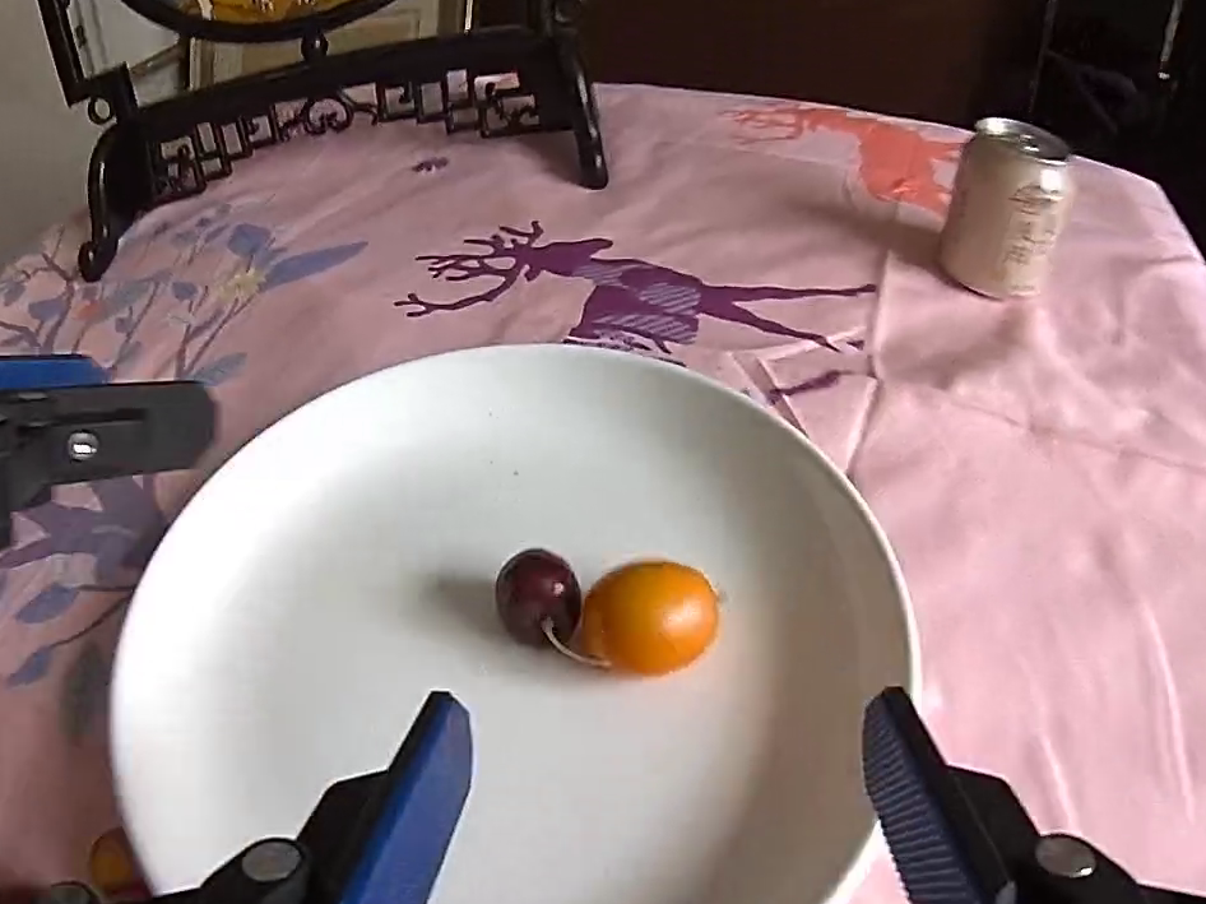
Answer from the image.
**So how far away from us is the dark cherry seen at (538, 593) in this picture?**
about 24.0 cm

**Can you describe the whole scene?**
A white plate with a dark, stemmed cherry and a small orange fruit sits on a pink tablecloth decorated with deer and plant designs. Behind it are a metal drink can on the right and a dark ornamental stand on the left. Black and blue gripper fingers reach in from the bottom of the view, and part of another gripper shows at the left edge.

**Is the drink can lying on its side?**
No, it's upright.

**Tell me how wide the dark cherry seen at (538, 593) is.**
about 2.8 cm

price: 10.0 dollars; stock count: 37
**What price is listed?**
The listed price is 10.0 dollars.

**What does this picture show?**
A robot gripper reaches over a white plate holding a dark cherry and a small orange fruit on a table with a pink patterned cloth.

